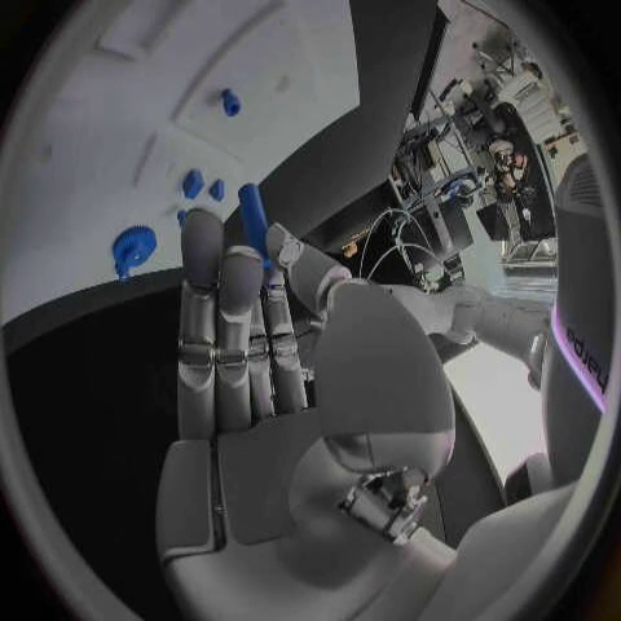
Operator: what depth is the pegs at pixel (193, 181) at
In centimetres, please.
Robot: About 14.0cm.
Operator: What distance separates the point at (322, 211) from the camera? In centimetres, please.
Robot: About 53.4cm.
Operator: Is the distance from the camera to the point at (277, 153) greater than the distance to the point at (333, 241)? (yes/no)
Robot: No.
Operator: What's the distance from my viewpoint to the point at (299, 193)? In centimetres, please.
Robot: About 35.3cm.
